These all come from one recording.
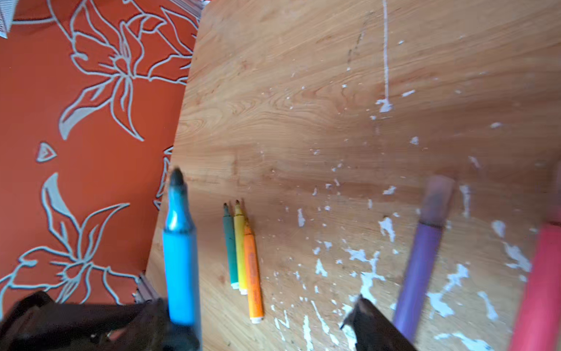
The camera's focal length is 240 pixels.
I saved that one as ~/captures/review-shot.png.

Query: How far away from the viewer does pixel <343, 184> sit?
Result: About 257 mm.
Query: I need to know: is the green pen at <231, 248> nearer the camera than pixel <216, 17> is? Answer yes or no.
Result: Yes.
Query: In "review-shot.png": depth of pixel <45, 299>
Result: About 135 mm.
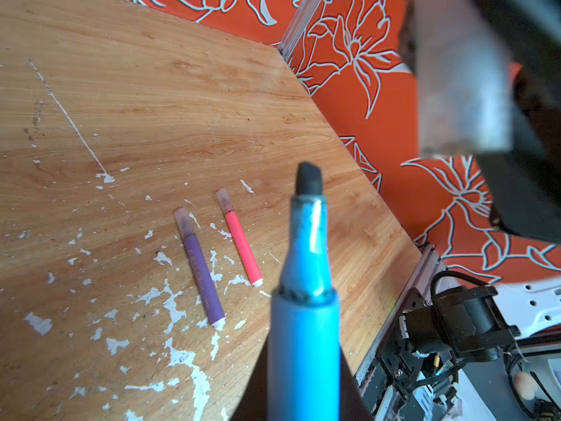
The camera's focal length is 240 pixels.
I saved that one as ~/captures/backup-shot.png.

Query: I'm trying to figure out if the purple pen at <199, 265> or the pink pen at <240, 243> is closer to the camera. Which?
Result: The purple pen.
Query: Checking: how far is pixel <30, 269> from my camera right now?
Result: About 212 mm.
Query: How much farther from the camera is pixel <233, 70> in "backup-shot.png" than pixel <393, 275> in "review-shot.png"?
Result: 318 mm.
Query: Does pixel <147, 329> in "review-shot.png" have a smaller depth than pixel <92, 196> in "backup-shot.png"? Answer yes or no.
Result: Yes.
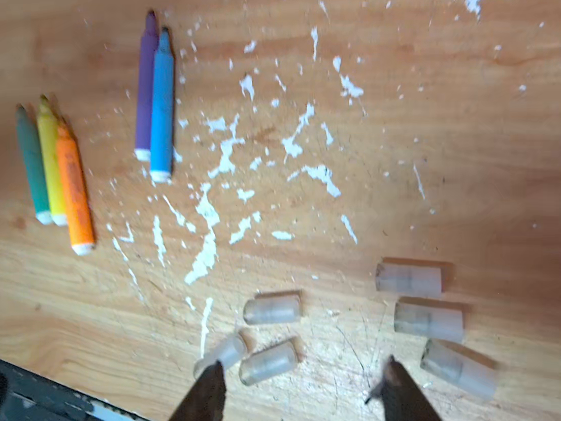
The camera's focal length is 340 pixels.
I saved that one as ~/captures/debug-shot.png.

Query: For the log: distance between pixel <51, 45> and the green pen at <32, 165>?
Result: About 122 mm.
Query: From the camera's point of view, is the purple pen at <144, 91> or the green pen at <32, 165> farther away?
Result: The green pen.
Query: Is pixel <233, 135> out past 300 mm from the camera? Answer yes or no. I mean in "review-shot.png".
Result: Yes.
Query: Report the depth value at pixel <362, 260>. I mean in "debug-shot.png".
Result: About 214 mm.
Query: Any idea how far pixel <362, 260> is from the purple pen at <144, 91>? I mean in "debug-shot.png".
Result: About 214 mm.
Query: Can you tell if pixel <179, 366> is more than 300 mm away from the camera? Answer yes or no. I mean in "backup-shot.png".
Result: No.
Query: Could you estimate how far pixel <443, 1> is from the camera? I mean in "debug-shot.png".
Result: About 203 mm.
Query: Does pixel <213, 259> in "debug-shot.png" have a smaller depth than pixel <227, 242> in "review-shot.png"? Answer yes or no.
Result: Yes.
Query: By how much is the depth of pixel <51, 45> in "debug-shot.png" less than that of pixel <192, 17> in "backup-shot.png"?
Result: 203 mm.
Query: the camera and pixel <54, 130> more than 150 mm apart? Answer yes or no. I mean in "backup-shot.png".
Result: Yes.
